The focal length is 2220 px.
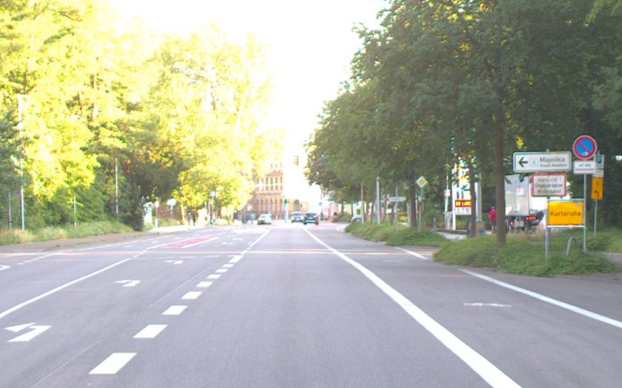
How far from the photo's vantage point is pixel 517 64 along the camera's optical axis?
61.4 meters

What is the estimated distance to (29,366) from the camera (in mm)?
21210

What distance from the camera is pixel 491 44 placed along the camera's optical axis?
65.2m

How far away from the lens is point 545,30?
199 ft

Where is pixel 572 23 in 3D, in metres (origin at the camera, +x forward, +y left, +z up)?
(60.89, -7.16, 4.64)

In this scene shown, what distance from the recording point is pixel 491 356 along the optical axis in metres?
22.6

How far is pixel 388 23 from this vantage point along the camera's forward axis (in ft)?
204

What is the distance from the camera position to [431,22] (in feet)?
203

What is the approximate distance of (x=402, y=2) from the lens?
203 feet

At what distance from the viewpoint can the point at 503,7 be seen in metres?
59.9

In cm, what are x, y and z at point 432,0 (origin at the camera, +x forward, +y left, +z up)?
(6285, -343, 541)

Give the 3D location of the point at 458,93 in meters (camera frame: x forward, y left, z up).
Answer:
(59.91, -3.97, 2.68)
